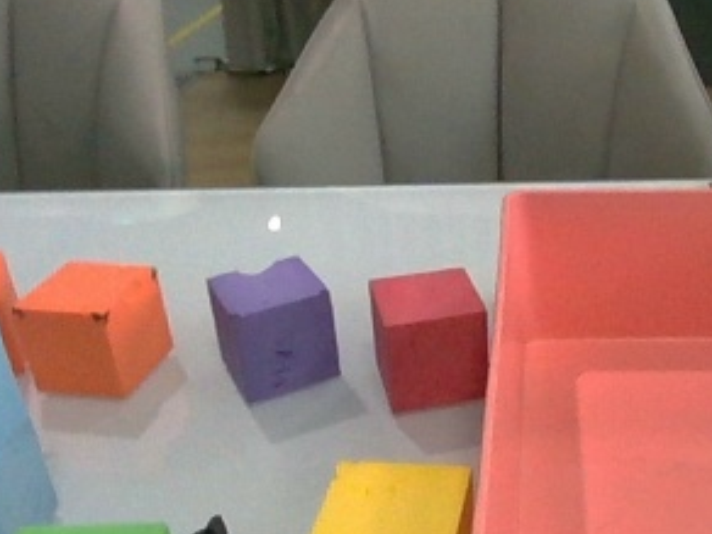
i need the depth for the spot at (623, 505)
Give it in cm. 47.6
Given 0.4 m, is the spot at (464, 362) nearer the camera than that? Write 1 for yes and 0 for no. 0
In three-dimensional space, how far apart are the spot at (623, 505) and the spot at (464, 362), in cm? 12.8
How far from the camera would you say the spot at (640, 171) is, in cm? 99.3
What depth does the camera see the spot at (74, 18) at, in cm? 108.9
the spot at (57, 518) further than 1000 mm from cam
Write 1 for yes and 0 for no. 0
